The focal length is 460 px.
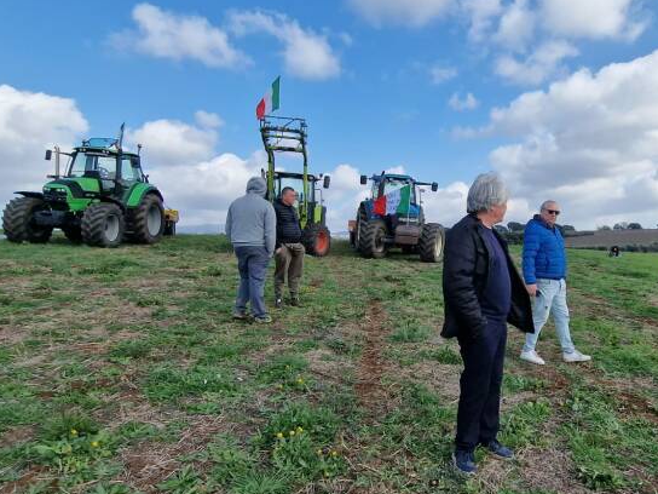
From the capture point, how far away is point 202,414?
14.9ft

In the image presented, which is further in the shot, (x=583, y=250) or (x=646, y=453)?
(x=583, y=250)

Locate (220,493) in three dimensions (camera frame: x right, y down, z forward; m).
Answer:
(-0.66, 1.65, 3.25)

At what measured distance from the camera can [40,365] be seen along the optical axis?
5947 millimetres

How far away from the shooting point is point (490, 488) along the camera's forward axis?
304 cm

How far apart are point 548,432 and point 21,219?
17788mm

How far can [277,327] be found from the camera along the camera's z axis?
7.59m

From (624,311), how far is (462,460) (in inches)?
331

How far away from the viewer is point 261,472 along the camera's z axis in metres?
3.46

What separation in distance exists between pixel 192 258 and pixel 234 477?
530 inches

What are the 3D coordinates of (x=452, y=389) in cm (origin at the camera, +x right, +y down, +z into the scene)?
(140, 160, 491)

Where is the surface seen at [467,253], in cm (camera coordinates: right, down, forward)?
(105, 6, 329)

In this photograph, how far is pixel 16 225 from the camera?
57.0ft

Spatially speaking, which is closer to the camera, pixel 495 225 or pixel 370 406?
pixel 495 225

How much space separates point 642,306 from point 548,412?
782 centimetres

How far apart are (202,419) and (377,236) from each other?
46.8 ft

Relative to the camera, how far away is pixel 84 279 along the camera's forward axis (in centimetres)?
1125

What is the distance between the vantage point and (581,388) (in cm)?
484

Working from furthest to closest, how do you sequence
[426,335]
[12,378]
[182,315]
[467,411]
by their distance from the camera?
[182,315]
[426,335]
[12,378]
[467,411]

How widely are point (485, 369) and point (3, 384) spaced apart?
4.73 meters

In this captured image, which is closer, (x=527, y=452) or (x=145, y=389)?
(x=527, y=452)

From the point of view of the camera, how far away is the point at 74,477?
141 inches

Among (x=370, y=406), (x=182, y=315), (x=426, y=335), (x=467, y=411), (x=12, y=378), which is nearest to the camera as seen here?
(x=467, y=411)
